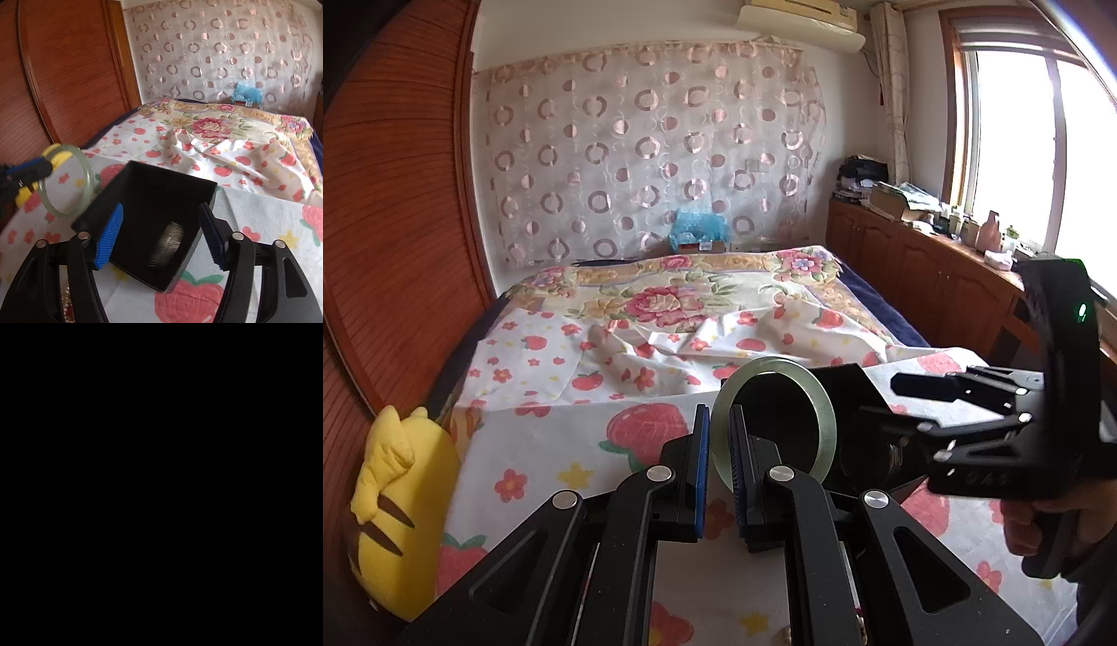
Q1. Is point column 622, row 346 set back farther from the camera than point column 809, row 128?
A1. No.

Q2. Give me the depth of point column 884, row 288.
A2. About 1.63 m.

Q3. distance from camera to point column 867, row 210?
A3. About 1.66 m.

